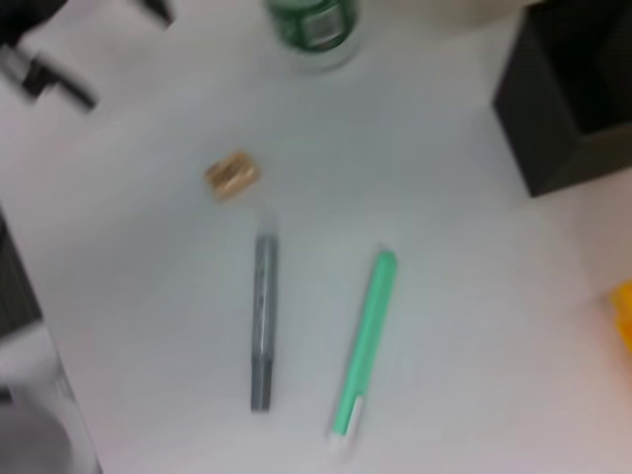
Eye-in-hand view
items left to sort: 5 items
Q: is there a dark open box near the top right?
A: yes, there's a dark open box in the upper right corner.
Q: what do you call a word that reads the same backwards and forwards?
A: it's called a palindrome.
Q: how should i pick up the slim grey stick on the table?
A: grip it across the middle, gently
Q: which one is more distant the spot at <615, 440> or the spot at <242, 201>
A: spot at <242, 201>
Q: If I'm looking through this camera, how far away is the spot at <362, 212> (cm)? Digits only.
A: 39.3
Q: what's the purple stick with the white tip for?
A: that stick is green, not purple
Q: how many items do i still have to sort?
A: you still have 5 items to sort.
